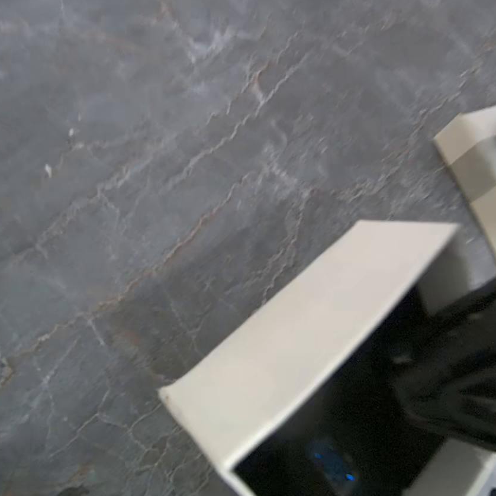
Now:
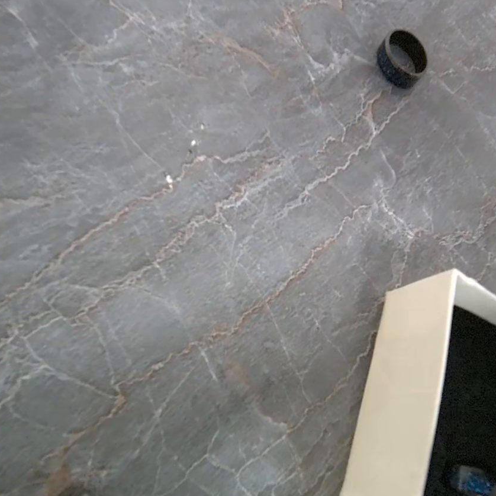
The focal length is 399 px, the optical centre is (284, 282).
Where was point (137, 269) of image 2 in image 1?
[19, 253]
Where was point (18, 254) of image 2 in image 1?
out of view
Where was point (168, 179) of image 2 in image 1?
[47, 168]
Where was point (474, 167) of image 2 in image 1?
[372, 122]
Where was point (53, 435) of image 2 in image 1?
out of view
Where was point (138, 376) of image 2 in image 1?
[25, 348]
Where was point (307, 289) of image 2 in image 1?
[196, 254]
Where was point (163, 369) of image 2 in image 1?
[49, 339]
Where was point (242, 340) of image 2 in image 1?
[129, 306]
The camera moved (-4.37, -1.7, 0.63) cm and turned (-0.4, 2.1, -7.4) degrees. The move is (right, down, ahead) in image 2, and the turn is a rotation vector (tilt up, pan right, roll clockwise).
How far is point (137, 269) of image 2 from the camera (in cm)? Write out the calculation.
In image 1: (19, 253)
Lens distortion: small
Without the rotation = (19, 253) rotated by (0.4, -2.1, 7.4) degrees = (4, 214)
Disparity in x = 4 - 137 = -133 px
Pixels from centre = 4 - 284 = -280 px
Depth = (focal length * move right - pixels from centre * move ahead) / disparity = (399 * (-4.37) - (-280) * 0.63) / (-133) = (-1743.63 - (-176.4)) / (-133) = -1567.23 / (-133) = 11.8 cm
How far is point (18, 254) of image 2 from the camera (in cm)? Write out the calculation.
In image 1: out of view, so can't triangulate
Depth ≈ 10.5 cm
